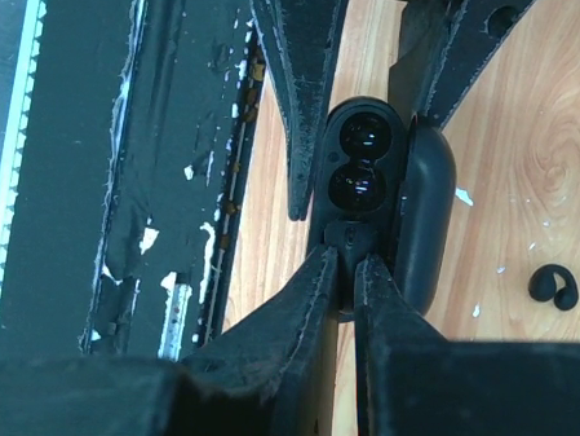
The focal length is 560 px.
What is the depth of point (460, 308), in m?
0.30
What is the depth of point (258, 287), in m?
0.31
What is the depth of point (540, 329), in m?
0.30
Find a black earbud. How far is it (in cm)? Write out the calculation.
Location: (545, 291)
Endpoints: (533, 276), (578, 295)
Apparent size = sqrt((578 - 533)^2 + (295 - 276)^2) = 49 px
Actual size: about 2.6 cm
Depth = focal length * actual size / apparent size = 560 * 2.6 / 49 = 29.7 cm
